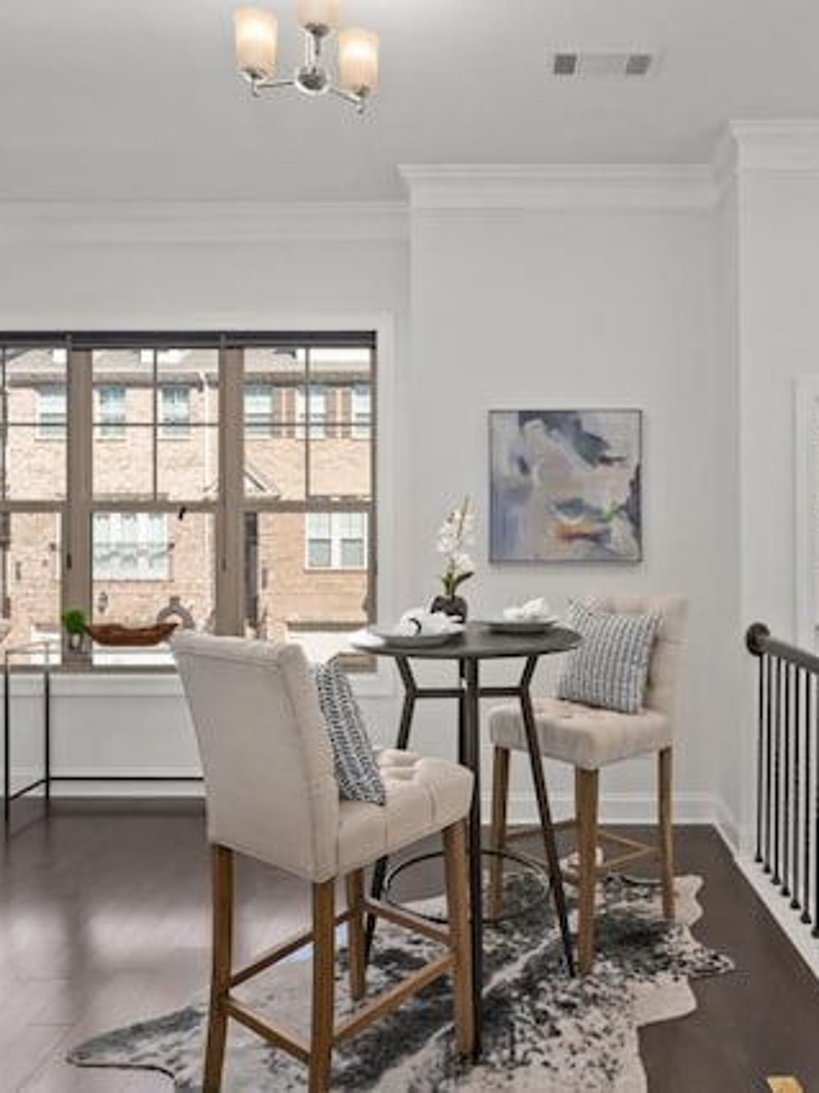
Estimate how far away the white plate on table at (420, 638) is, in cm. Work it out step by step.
Endpoints: (365, 633), (459, 638)
Actual size ≈ 25.5 cm
Apparent size = √((459 - 365)² + (638 - 633)²) = 94 px
Focal length ≈ 960 px
Distance from the camera = focal length · actual size / apparent size = 960 · 25.5 / 94 = 260.4 cm
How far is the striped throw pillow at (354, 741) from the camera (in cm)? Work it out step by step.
Endpoints: (330, 659), (365, 803)
Actual size ≈ 33.6 cm
Apparent size = √((365 - 330)² + (803 - 659)²) = 148 px
Distance from the camera = focal length · actual size / apparent size = 960 · 33.6 / 148 = 217.9 cm
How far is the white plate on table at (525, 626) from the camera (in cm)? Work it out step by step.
Endpoints: (486, 626), (555, 626)
Actual size ≈ 20.6 cm
Apparent size = 555 - 486 = 69 px
Distance from the camera = focal length · actual size / apparent size = 960 · 20.6 / 69 = 286.6 cm
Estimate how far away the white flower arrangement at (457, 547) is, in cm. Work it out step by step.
Endpoints: (453, 508), (459, 595)
Actual size ≈ 26.9 cm
Apparent size = √((459 - 453)² + (595 - 508)²) = 87 px
Distance from the camera = focal length · actual size / apparent size = 960 · 26.9 / 87 = 296.8 cm
